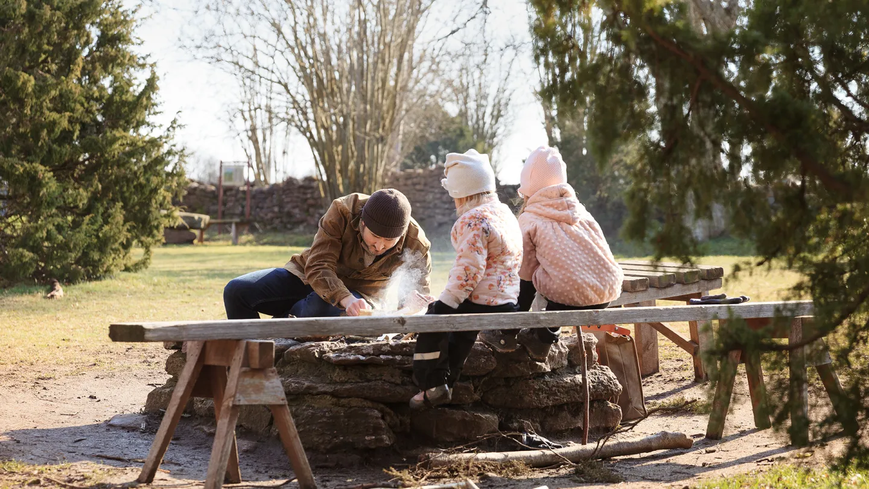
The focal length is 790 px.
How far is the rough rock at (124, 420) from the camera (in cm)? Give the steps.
Endpoints: (107, 421), (146, 422)
Physical size ≈ 23.8 cm
Size in pixels = √((146 - 107)² + (422 - 421)²) = 39 px
Depth = focal length · physical size / size in pixels = 790 · 23.8 / 39 = 482.1 cm
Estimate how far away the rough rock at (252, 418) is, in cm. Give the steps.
Endpoints: (238, 420), (272, 420)
Physical size ≈ 19.7 cm
Size in pixels = 272 - 238 = 34 px
Depth = focal length · physical size / size in pixels = 790 · 19.7 / 34 = 457.7 cm
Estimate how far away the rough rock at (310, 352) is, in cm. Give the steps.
Endpoints: (288, 349), (344, 346)
Physical size ≈ 32.1 cm
Size in pixels = √((344 - 288)² + (349 - 346)²) = 56 px
Depth = focal length · physical size / size in pixels = 790 · 32.1 / 56 = 452.8 cm
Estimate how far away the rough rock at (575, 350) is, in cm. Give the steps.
Endpoints: (560, 340), (597, 340)
Physical size ≈ 23.9 cm
Size in pixels = 597 - 560 = 37 px
Depth = focal length · physical size / size in pixels = 790 · 23.9 / 37 = 510.3 cm
